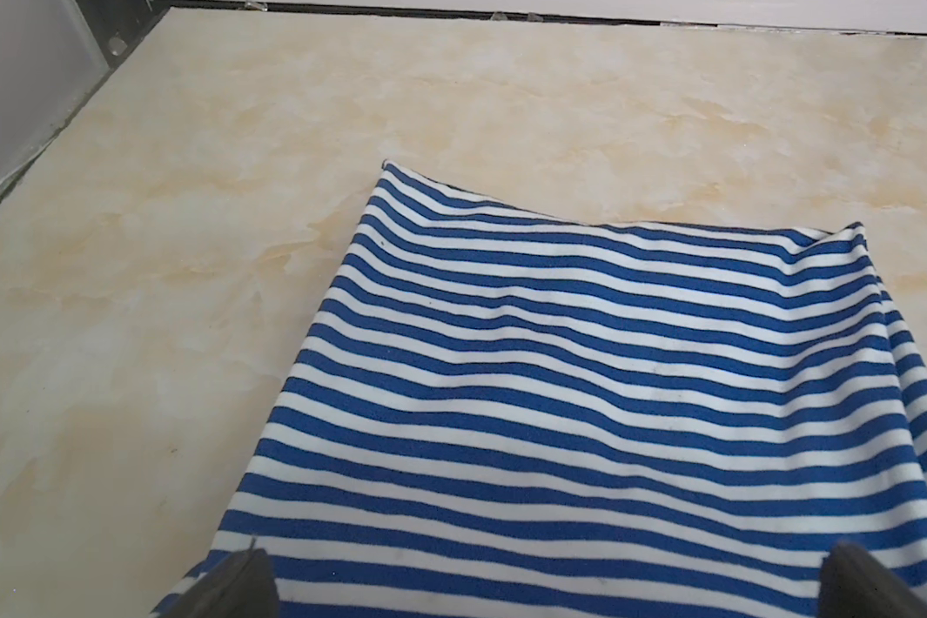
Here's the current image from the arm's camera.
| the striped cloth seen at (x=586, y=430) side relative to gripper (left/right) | right |
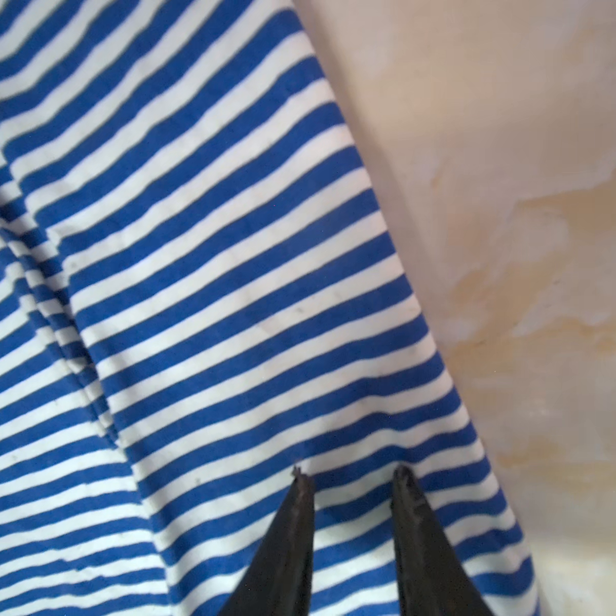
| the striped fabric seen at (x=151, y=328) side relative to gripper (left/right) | left |
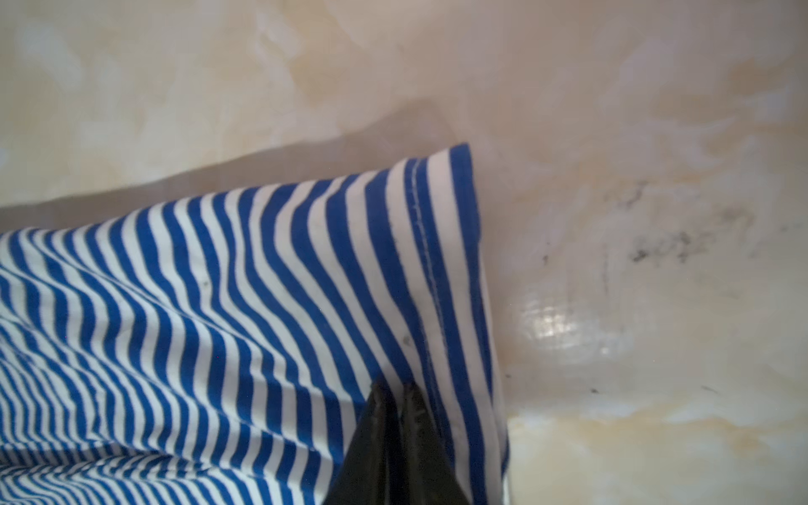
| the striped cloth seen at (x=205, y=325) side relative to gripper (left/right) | left |
